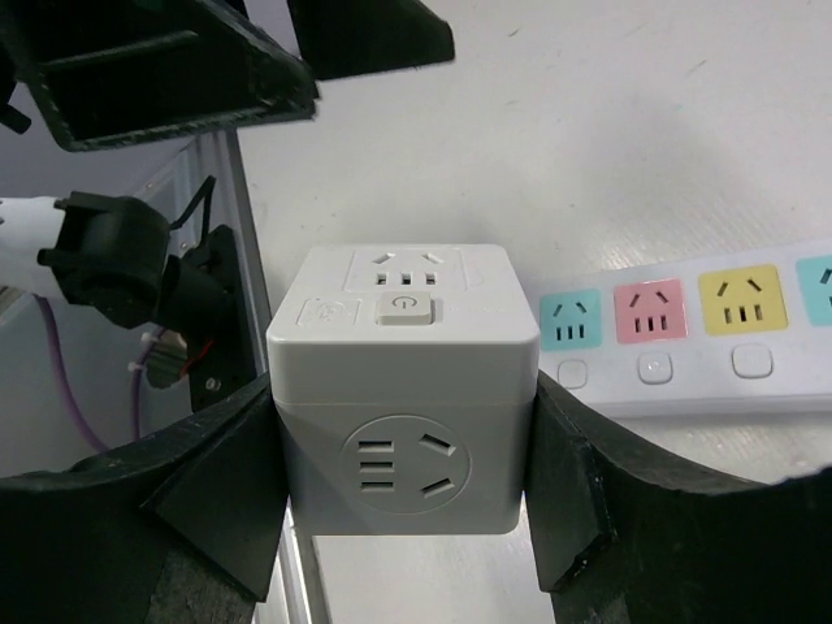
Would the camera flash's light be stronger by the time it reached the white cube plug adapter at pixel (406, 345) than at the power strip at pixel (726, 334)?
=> Yes.
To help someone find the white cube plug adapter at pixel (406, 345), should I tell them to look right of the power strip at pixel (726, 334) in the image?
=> No.
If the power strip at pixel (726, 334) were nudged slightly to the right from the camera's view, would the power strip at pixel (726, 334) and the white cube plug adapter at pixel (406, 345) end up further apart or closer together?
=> Further apart.
